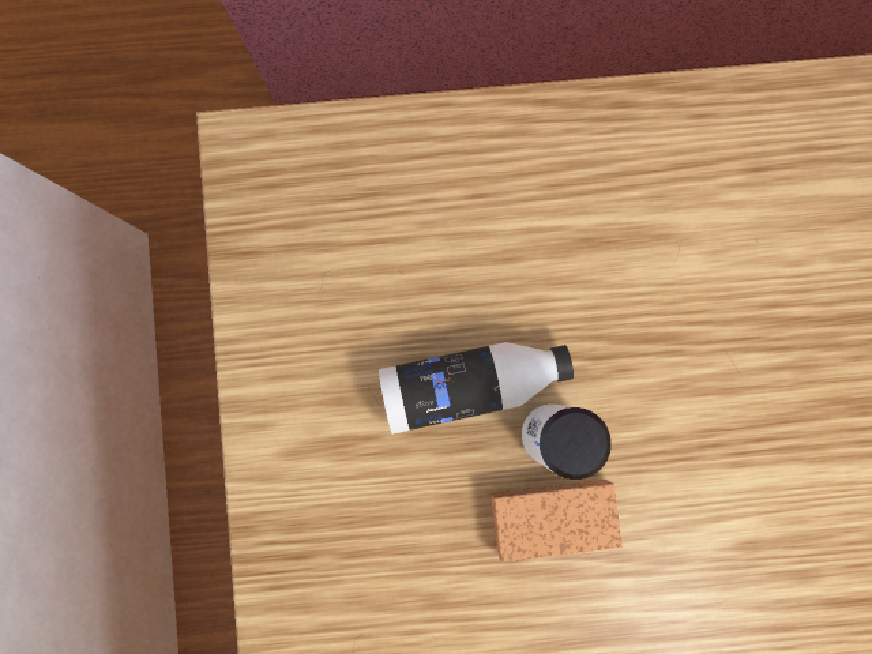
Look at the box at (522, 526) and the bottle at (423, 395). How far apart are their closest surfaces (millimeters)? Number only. 69
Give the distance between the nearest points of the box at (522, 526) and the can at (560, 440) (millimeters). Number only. 18
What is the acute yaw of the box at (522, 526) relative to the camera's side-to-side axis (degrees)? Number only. 7
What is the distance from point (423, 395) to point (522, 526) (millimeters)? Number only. 137
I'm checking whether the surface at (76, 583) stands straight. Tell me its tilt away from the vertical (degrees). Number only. 0
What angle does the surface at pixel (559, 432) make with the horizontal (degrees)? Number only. 0
